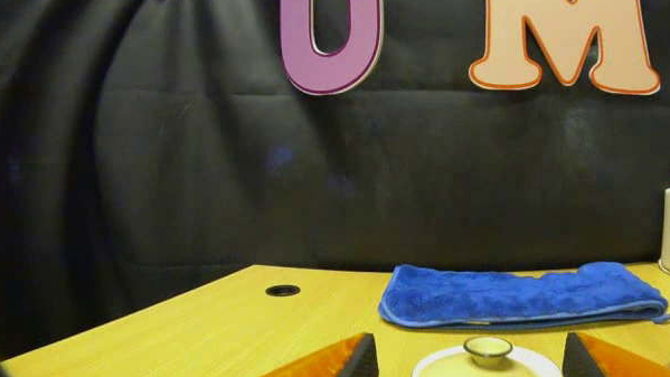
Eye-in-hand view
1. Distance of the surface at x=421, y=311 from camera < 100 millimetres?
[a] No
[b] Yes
[a]
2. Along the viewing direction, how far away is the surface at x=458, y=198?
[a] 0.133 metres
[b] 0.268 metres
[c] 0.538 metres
[c]
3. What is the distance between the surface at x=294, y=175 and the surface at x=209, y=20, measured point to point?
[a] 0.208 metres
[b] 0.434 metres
[b]
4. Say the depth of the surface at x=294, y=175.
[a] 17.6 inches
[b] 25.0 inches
[b]
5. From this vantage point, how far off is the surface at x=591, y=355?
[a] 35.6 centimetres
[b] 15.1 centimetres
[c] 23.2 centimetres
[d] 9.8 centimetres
[d]
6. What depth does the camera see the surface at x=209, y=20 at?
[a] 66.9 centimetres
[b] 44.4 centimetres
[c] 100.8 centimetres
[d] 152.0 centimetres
[a]
